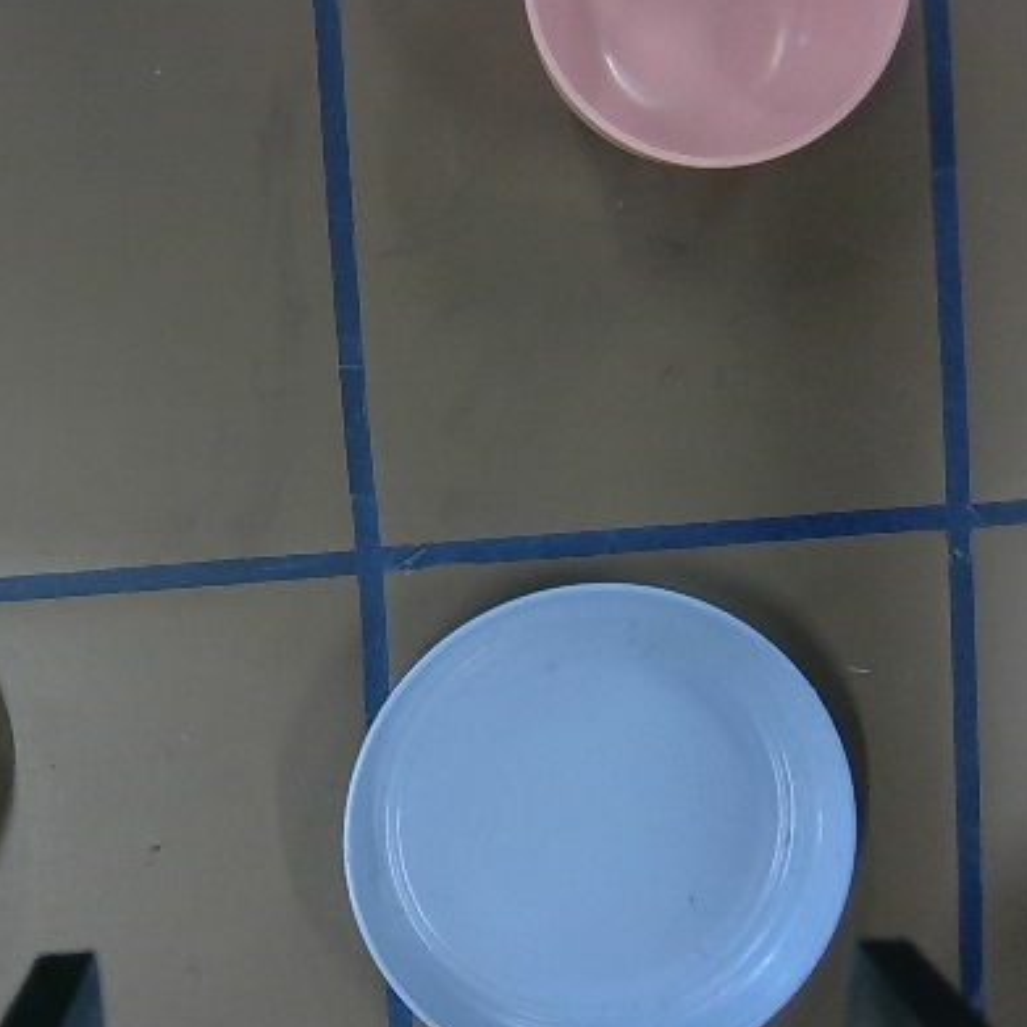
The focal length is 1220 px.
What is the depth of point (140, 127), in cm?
47.5
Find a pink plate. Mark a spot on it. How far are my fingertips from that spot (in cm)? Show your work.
Where the fingertips would meet: pixel (465, 973), depth ~ 16.0 cm
Pink plate: pixel (705, 32), depth ~ 46.8 cm
Forward = object depth - fingertip depth = 46.8 - 16.0 = 30.8 cm
Right of the fingertips ~ 11.4 cm
Down from the fingertips ~ -25.0 cm
Distance = sqrt(forward**2 + right**2 + down**2) = sqrt(30.8**2 + 11.4**2 + (-25.0)**2) = 41.3 cm
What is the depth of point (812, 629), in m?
0.495
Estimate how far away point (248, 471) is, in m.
0.486
